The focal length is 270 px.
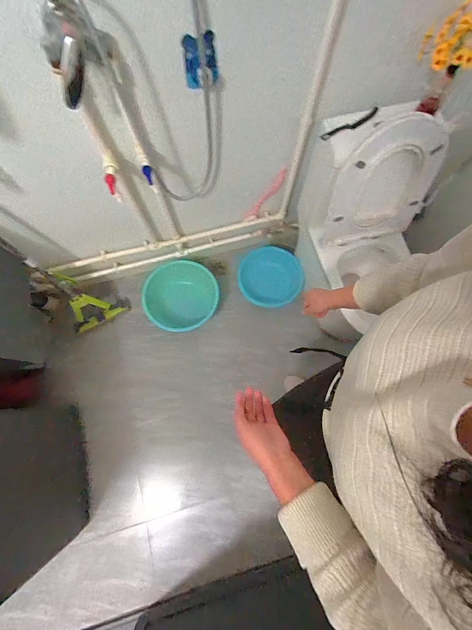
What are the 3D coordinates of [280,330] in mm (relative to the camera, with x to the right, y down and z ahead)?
(233, 80, 1432)

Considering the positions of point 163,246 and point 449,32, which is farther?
point 163,246

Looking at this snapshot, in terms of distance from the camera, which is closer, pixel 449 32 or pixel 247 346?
pixel 449 32

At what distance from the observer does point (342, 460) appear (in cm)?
29.3

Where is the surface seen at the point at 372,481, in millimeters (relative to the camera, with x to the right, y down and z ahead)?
(123, 150, 248)

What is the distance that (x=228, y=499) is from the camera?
3.960 feet

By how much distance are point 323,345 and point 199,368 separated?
0.636 m

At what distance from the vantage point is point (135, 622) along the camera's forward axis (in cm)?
105.7

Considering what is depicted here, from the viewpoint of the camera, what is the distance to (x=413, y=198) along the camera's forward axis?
955mm

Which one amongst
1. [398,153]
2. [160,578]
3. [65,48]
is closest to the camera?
[65,48]

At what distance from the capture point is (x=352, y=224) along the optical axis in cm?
102.4

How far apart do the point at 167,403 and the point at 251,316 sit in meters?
0.603

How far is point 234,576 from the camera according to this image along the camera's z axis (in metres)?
1.118

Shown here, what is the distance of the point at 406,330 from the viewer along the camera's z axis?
276 millimetres

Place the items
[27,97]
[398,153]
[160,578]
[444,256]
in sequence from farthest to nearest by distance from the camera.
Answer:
[160,578] > [398,153] > [27,97] > [444,256]

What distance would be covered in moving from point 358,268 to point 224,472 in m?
1.082

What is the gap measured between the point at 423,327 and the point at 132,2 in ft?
2.605

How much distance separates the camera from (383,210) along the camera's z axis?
0.983 meters

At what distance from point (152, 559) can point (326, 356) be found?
1158 mm

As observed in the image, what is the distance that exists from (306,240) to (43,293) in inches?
51.96

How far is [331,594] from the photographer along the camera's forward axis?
0.321 m

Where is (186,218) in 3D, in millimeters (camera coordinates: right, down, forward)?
(-222, -430, 1231)
